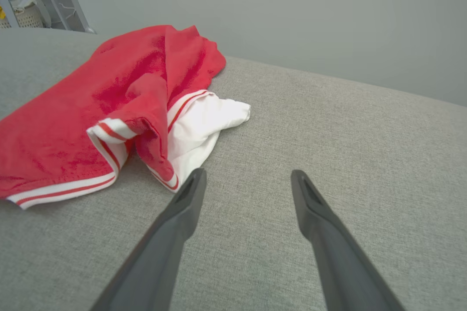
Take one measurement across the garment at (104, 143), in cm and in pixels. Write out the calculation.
Physical size ~ 26.5 cm
Endpoints: (21, 206), (221, 55)
Apparent size = sqrt((221 - 21)**2 + (206 - 55)**2) = 251 px
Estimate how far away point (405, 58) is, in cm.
41.2
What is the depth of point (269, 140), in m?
0.221
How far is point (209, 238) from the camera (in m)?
0.159
